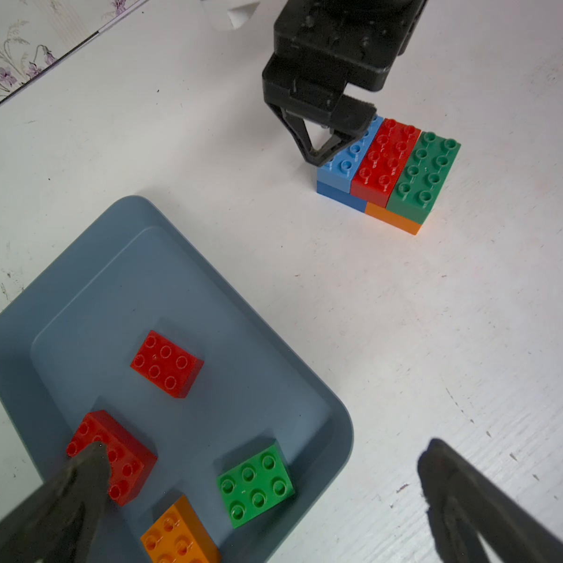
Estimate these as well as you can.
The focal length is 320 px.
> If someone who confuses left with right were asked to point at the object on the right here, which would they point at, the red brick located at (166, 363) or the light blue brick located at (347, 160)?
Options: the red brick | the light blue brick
the red brick
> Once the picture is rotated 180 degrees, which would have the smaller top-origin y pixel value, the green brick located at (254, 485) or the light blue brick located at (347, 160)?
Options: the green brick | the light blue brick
the green brick
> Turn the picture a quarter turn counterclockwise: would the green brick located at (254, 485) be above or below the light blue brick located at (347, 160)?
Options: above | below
below
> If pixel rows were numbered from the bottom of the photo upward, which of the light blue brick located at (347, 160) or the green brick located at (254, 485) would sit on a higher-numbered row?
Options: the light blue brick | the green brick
the light blue brick
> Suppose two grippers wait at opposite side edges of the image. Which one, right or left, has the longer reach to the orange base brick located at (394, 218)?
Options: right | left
left
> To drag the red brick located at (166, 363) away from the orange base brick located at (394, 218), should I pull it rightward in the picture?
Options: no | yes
no
